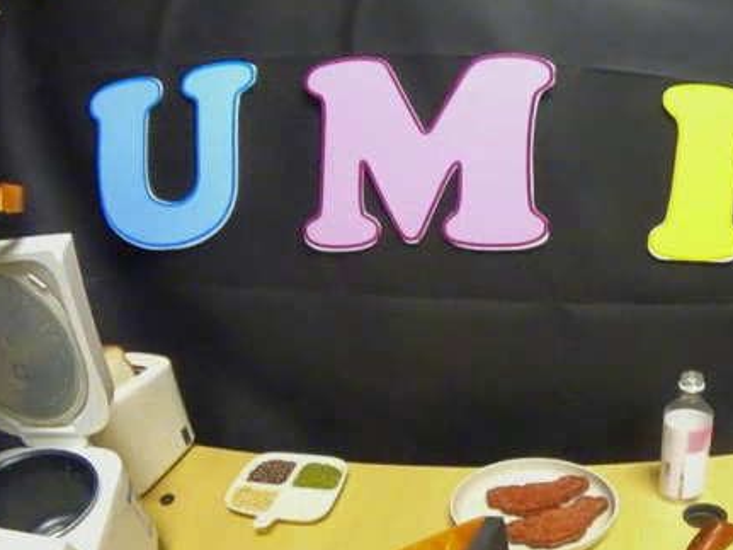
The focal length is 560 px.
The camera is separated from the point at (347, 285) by 826 mm.
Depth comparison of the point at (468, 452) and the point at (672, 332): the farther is the point at (468, 452).
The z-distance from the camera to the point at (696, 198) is 674 mm.
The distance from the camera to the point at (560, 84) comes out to 697 mm.
